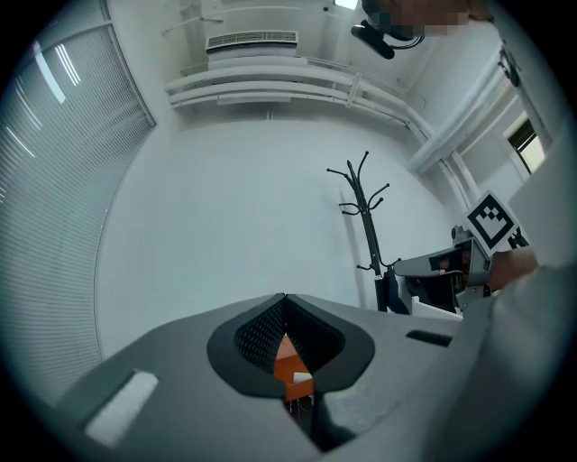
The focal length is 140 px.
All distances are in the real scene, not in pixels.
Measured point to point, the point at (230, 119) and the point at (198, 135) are 42 cm apart.
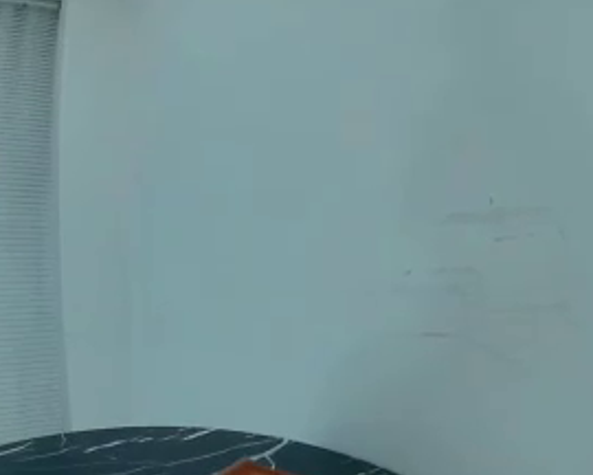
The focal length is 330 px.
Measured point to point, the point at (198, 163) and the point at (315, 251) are 43 cm apart.
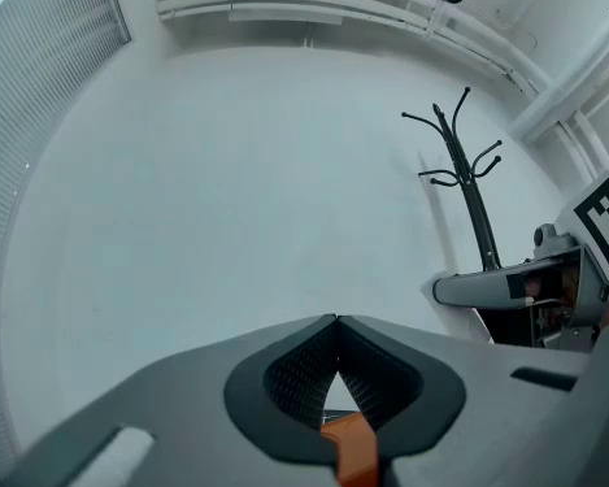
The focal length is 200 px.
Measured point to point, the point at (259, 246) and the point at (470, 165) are 111 cm apart.
